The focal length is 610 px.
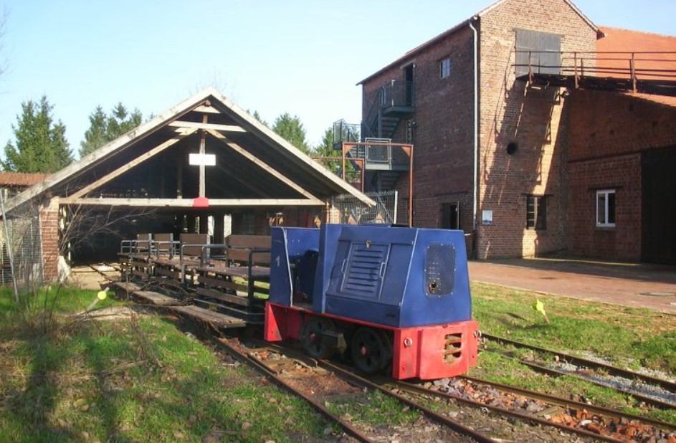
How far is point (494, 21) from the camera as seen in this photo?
24719mm

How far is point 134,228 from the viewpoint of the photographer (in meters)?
29.8

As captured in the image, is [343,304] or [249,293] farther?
[249,293]

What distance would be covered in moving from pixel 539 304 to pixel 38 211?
9.65 meters

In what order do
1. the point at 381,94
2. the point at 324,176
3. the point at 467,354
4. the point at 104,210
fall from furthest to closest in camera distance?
the point at 381,94 → the point at 104,210 → the point at 324,176 → the point at 467,354

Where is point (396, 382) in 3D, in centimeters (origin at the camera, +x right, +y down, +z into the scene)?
(68, 186, 699)

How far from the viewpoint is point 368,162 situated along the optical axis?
2912cm

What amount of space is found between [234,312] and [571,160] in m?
20.3

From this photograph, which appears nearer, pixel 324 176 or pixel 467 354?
pixel 467 354

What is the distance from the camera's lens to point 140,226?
29531mm

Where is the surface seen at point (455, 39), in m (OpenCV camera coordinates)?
(5.09, -7.87, 26.22)

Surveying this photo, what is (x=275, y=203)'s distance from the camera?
16.5m

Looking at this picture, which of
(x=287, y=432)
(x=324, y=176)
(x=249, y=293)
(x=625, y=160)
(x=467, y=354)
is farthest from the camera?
(x=625, y=160)

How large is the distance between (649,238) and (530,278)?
21.5 feet

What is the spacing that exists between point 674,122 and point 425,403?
59.8ft

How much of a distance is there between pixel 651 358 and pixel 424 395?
4059 mm

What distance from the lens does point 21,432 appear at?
5.18 metres

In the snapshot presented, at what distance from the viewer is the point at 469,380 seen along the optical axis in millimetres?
7238

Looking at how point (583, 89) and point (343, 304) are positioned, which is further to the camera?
point (583, 89)

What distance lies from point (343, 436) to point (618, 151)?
824 inches

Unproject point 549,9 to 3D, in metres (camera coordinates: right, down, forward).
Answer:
(9.02, -9.03, 25.83)

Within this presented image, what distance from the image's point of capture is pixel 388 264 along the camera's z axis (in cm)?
688

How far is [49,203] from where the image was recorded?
45.2 ft
